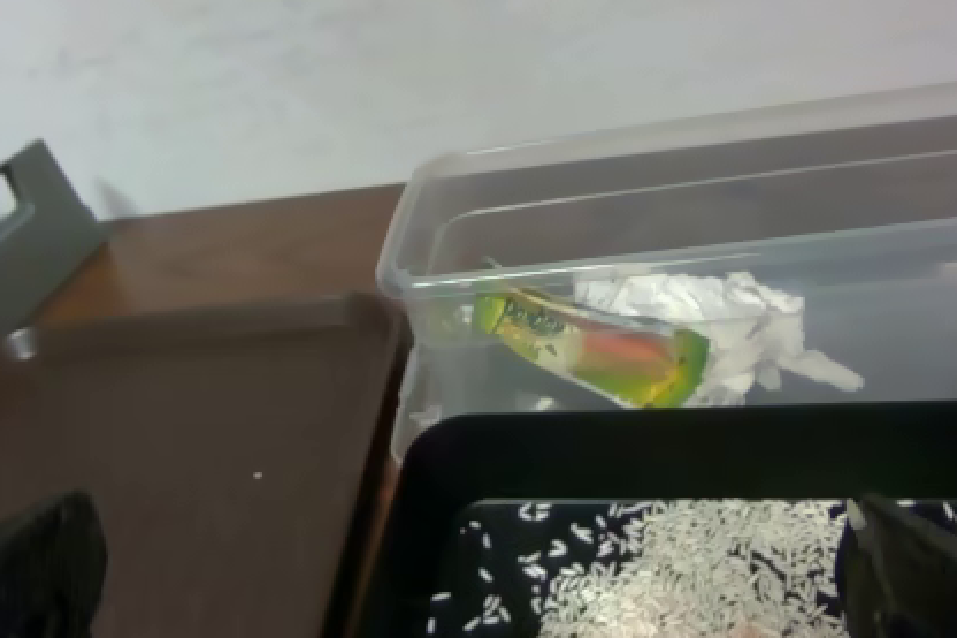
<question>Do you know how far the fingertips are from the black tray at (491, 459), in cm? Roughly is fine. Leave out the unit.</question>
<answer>22</answer>
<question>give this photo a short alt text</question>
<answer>a tray of white grains in front of a clear bin with some trash in it, next to a brown tray.</answer>
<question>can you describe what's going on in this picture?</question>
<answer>a black tray with lots of white rice-like grains sits in front of a clear plastic bin holding a colorful wrapper and some crumpled white paper. a dark brown tray is on the left, with part of a grey object behind it. it's all on a brown wooden surface by a pale wall, and dark gripper tips show at the bottom corners.</answer>
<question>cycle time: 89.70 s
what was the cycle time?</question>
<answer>the cycle time was 89.70 s.</answer>
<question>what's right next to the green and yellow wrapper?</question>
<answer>crumpled white paper</answer>
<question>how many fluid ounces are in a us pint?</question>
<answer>there are 16 fluid ounces in a us pint.</answer>
